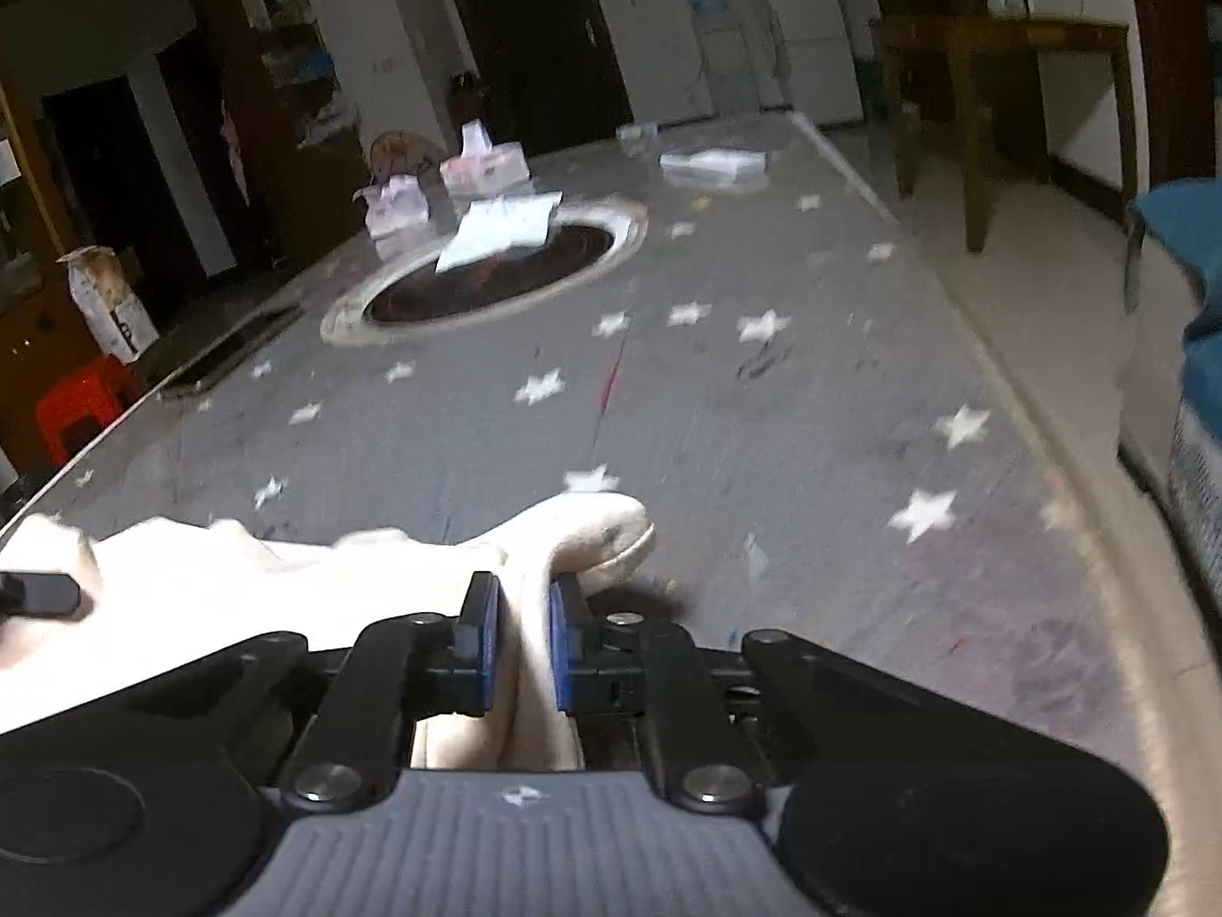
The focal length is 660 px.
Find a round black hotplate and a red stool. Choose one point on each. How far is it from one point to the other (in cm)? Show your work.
Round black hotplate: pixel (424, 295), depth ≈ 57.3 cm
Red stool: pixel (97, 392), depth ≈ 173.3 cm
Difference across the image ≈ 121.0 cm
Depth difference = 173.3 − 57.3 = 116.0 cm
Distance = √(difference across the image² + depth difference²) = √(121.0² + 116.0²) = 167.6 cm
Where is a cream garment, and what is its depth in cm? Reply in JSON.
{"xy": [166, 614], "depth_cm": 20.3}
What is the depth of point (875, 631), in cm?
16.3
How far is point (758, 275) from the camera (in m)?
0.394
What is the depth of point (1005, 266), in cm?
166.2
